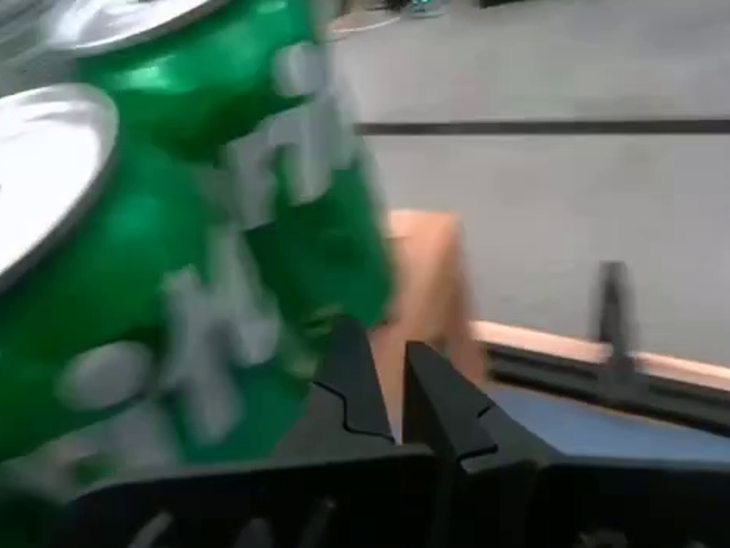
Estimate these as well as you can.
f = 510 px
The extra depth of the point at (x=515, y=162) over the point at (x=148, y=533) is 158 cm.
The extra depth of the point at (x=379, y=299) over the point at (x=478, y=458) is 11 cm.
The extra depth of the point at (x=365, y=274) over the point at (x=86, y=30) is 5 cm.
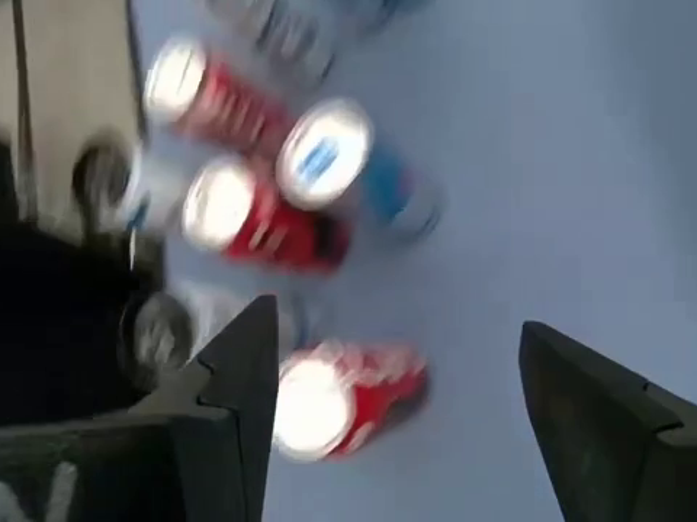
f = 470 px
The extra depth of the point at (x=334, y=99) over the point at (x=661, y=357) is 14 cm.
